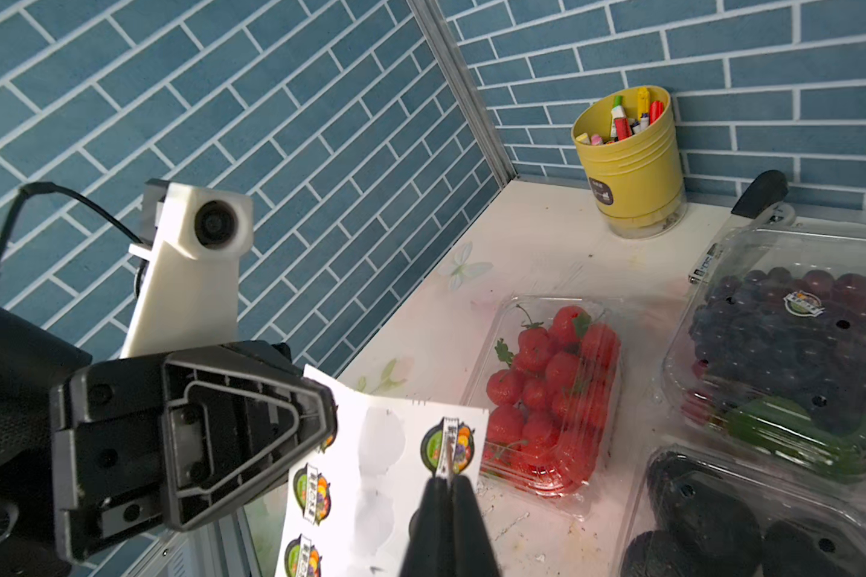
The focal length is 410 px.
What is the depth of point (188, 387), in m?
0.15
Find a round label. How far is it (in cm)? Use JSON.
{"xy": [600, 188], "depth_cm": 52.8}
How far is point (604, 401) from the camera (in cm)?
39.2
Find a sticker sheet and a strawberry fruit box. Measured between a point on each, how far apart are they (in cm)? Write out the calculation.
Sticker sheet: at (359, 481), depth ≈ 13.8 cm
Strawberry fruit box: at (544, 378), depth ≈ 43.6 cm
Difference across the image ≈ 14.8 cm
Depth difference = 43.6 - 13.8 = 29.8 cm
Distance = sqrt(difference across the image^2 + depth difference^2) = sqrt(14.8^2 + 29.8^2) = 33.3 cm
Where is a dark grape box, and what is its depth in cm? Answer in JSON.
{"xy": [790, 361], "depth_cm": 30.8}
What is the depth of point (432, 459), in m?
0.13
